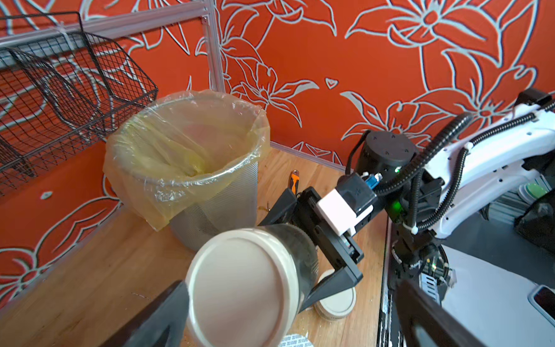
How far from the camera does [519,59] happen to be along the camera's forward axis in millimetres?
454

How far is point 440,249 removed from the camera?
56.1 cm

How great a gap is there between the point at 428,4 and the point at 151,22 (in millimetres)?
676

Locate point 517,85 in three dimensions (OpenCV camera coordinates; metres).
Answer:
(0.595, -0.205, 0.482)

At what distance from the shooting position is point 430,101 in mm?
587

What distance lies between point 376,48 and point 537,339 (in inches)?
29.19

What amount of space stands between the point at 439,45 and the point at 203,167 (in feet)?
2.248

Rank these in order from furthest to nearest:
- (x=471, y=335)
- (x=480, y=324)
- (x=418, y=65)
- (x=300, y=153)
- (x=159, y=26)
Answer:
(x=300, y=153), (x=159, y=26), (x=418, y=65), (x=480, y=324), (x=471, y=335)

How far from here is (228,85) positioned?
2.852 feet

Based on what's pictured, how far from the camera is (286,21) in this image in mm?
630

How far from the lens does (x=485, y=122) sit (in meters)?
0.557

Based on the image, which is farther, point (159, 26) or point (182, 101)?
point (159, 26)

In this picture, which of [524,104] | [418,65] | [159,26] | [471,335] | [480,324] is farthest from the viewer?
[159,26]

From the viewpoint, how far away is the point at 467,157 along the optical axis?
0.997 ft

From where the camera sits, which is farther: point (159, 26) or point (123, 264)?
point (159, 26)

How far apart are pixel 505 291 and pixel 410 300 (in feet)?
2.307

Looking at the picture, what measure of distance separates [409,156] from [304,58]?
0.546 m

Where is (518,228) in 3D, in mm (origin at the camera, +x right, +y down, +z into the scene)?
(751, 160, 613)

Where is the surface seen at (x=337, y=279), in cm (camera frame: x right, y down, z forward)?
(6.5, 10.6, 22.4)

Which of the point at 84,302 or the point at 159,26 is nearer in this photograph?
the point at 84,302

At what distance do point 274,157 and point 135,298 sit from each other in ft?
1.753

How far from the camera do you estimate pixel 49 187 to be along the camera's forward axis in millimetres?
485

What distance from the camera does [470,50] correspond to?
1.585 ft
